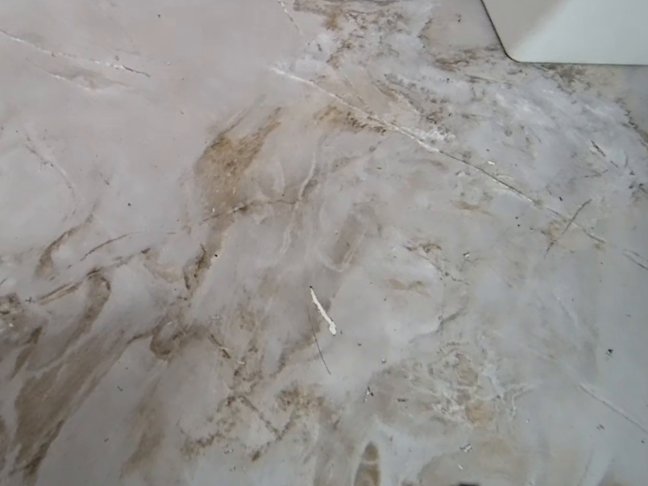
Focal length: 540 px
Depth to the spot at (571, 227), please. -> Close to 0.296 meters.
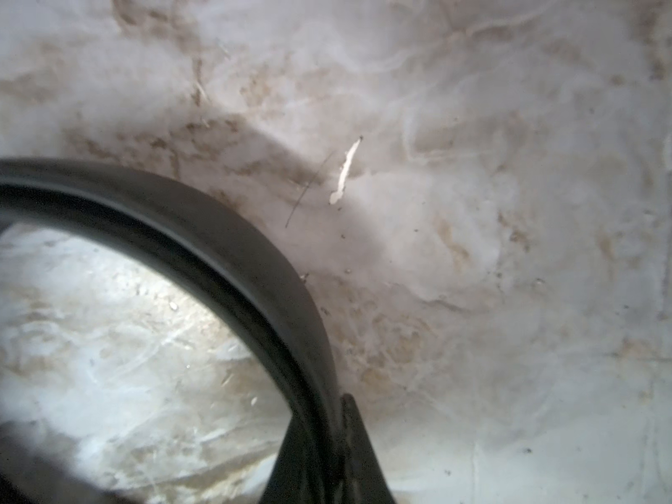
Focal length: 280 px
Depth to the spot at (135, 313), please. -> Close to 0.086 meters.
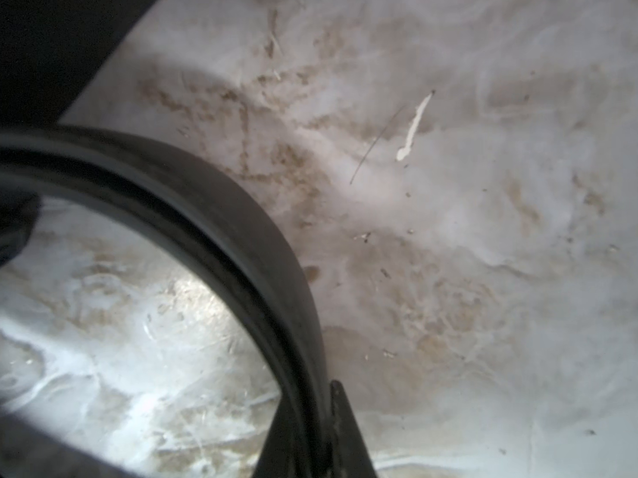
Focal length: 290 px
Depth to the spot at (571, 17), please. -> Close to 0.078 meters.
